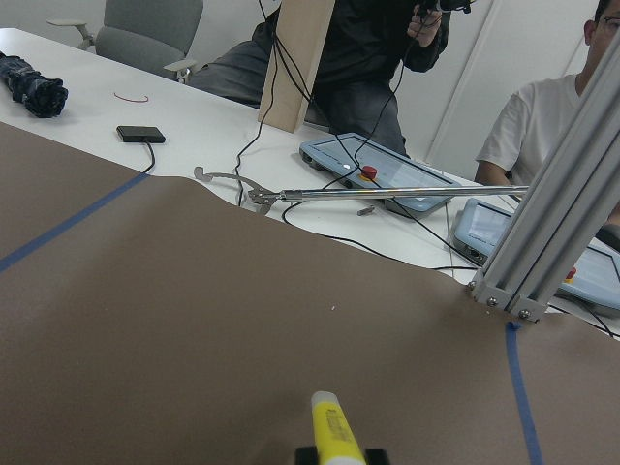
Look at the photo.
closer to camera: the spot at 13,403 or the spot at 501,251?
the spot at 13,403
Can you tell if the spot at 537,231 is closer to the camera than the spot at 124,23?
yes
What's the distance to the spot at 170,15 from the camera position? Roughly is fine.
about 193 cm
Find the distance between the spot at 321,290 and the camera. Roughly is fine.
about 40 cm
